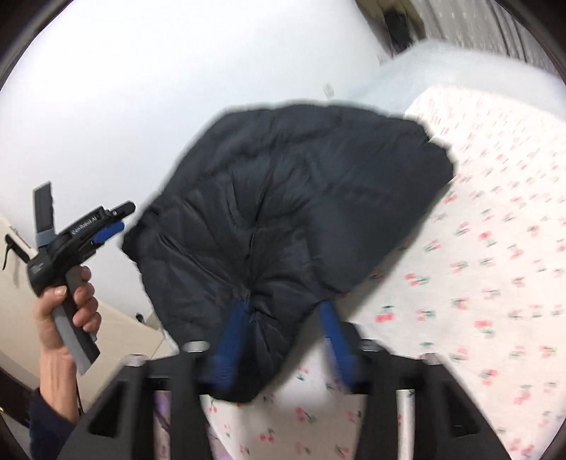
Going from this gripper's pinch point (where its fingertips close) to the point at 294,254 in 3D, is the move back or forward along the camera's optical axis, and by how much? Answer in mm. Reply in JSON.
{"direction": "back", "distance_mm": 22}

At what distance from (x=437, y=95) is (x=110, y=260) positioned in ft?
4.508

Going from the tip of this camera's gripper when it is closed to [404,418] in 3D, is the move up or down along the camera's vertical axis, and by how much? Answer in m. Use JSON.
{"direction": "down", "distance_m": 0.059}

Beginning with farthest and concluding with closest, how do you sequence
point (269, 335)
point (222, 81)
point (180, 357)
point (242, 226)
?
1. point (222, 81)
2. point (242, 226)
3. point (269, 335)
4. point (180, 357)

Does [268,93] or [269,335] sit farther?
[268,93]

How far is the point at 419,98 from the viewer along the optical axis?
0.263 meters

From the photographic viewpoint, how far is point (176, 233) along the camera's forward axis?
5.92 inches

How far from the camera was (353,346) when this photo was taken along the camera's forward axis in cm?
7.0

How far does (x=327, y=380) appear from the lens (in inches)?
5.11

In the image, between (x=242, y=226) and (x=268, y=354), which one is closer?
(x=268, y=354)

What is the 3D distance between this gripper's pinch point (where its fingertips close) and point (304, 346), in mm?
49

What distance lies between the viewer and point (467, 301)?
10.2cm

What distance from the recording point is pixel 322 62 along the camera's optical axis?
106.7cm

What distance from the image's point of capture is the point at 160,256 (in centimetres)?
15.2

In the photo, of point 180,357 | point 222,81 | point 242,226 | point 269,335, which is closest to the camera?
point 180,357

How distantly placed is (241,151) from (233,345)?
5.16 inches

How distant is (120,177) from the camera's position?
780 mm

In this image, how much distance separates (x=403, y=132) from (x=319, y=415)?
21.1 cm

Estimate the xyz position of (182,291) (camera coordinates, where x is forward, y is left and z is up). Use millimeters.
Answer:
(136, 69, -29)

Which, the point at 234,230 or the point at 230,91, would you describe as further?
the point at 230,91

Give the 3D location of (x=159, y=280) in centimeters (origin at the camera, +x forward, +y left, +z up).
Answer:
(14.7, 9.5, -2.4)

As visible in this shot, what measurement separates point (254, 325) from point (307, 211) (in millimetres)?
65

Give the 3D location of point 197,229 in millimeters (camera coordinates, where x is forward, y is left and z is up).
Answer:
(144, 60, 13)

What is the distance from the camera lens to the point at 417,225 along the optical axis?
0.503 feet

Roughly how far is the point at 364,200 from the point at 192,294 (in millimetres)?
120

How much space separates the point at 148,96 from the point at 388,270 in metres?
1.147

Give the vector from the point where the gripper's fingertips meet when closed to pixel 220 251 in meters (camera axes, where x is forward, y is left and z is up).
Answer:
(0.008, 0.042, 0.035)
